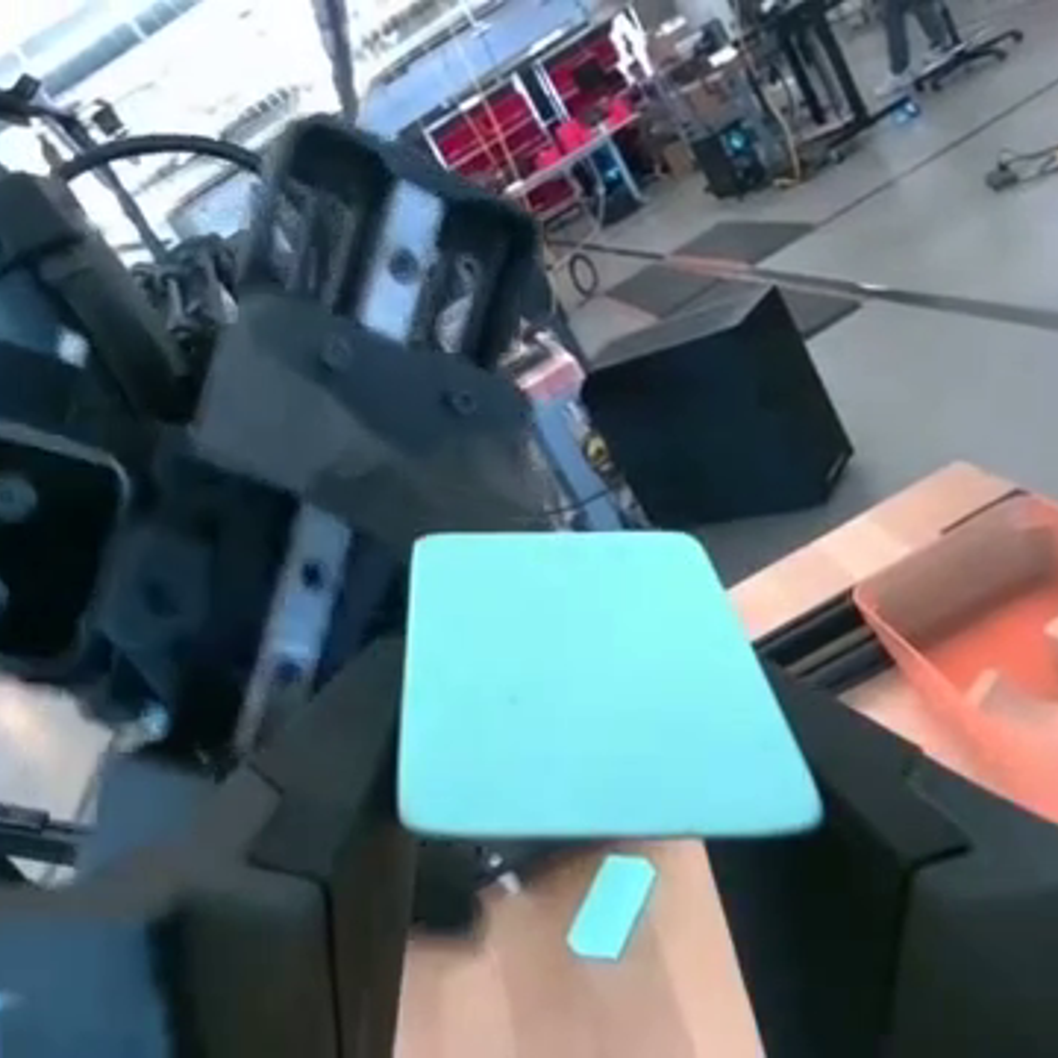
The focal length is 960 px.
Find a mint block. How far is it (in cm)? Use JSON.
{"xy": [598, 727], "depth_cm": 7.5}
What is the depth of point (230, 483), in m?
0.193
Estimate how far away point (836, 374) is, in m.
3.317
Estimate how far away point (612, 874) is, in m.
0.593
